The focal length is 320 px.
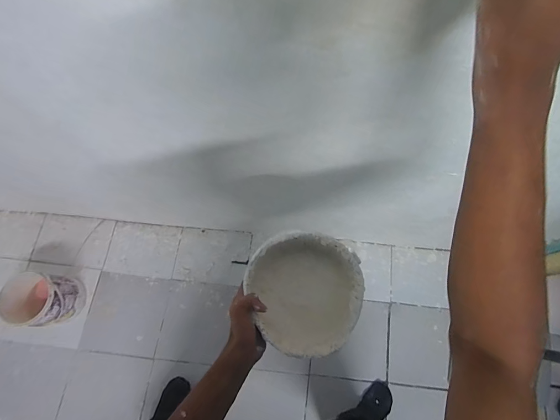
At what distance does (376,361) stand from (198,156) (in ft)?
3.271

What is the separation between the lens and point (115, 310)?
4.279ft

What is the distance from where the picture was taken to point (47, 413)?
119.5cm

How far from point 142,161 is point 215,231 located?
57.6 centimetres

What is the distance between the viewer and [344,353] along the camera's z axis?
1266 millimetres

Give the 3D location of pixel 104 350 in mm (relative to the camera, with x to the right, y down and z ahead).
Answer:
(-637, 519, 1267)

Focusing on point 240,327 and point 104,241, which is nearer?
point 240,327

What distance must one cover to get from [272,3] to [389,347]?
1202 millimetres

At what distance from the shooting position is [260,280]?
0.579 metres

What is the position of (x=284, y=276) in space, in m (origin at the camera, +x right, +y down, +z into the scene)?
(0.011, 0.119, 0.583)

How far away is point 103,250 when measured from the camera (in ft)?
4.462

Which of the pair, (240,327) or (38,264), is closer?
(240,327)

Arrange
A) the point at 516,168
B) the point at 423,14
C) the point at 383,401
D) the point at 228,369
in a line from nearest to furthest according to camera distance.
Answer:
the point at 516,168 < the point at 423,14 < the point at 228,369 < the point at 383,401

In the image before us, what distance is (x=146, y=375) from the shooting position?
1221 mm

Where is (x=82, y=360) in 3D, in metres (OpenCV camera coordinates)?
(-0.706, 0.545, 1.255)

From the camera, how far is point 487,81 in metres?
0.200

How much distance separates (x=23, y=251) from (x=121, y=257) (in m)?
0.410

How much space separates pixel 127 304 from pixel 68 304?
18.2cm

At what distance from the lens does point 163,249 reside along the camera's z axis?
53.41 inches

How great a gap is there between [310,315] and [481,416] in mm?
337

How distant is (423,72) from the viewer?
39.8 cm

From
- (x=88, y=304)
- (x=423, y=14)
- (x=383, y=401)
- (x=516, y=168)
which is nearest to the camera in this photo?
(x=516, y=168)
